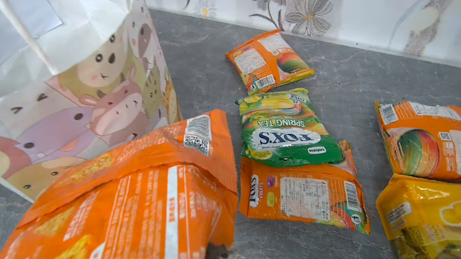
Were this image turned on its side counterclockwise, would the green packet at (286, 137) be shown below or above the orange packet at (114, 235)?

above

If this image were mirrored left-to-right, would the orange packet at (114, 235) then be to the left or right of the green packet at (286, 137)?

right

